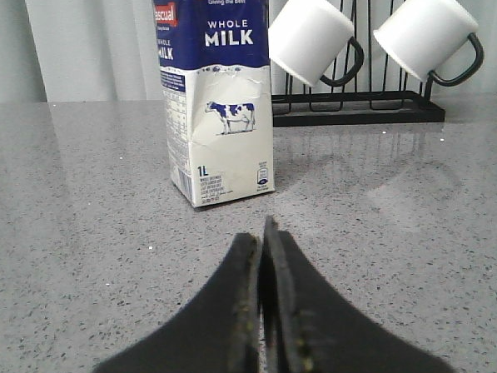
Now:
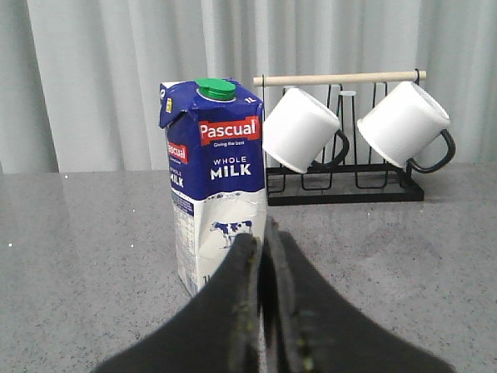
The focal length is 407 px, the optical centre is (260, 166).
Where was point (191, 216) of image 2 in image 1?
[183, 92]
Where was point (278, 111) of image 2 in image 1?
[285, 12]
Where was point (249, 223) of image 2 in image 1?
[251, 106]
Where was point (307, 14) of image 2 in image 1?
out of view
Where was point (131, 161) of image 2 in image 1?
[125, 91]
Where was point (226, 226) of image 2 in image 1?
[223, 107]
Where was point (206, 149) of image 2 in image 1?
[199, 6]
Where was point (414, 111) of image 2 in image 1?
[439, 10]
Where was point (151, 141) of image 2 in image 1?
[145, 67]
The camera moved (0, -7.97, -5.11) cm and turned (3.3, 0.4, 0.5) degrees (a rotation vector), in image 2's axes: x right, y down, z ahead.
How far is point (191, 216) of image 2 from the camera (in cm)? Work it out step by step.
Same point in image 1: (183, 92)
Lens distortion: small
Without the rotation = (183, 92) rotated by (-3.3, -0.4, -0.5) degrees = (180, 117)
Parallax in y = 117 - 216 = -99 px
Pixels from centre = 117 - 166 = -49 px
Depth = (focal length * move down - pixels from centre * move ahead) / parallax = (407 * (-7.97) - (-49) * (-5.11)) / (-99) = (-3243.79 - 250.39) / (-99) = -3494.18 / (-99) = 35.3 cm
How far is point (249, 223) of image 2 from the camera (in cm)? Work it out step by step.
Same point in image 1: (251, 106)
Lens distortion: small
Without the rotation = (251, 106) rotated by (-3.3, -0.4, -0.5) degrees = (248, 130)
Parallax in y = 130 - 223 = -93 px
Pixels from centre = 130 - 166 = -36 px
Depth = (focal length * move down - pixels from centre * move ahead) / parallax = (407 * (-7.97) - (-36) * (-5.11)) / (-93) = (-3243.79 - 183.96) / (-93) = -3427.75 / (-93) = 36.9 cm
